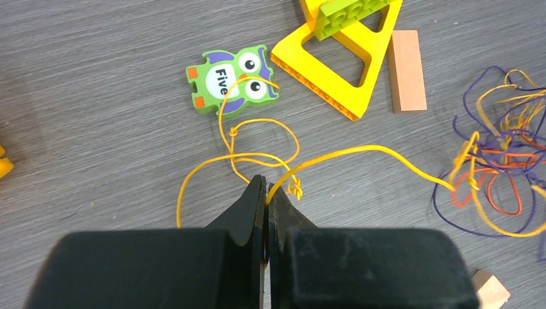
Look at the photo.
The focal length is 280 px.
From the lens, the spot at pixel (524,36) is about 28.0 cm away.
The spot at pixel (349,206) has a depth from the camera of 24.7 cm.
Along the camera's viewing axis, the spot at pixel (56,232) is 22.1 cm out.
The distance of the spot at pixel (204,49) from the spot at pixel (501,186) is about 30.6 cm.
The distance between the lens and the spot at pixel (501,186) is 26.4 cm.
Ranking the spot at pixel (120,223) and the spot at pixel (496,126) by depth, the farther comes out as the spot at pixel (496,126).
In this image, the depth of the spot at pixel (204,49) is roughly 24.6 cm.
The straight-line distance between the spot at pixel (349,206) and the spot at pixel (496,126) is 16.8 cm.
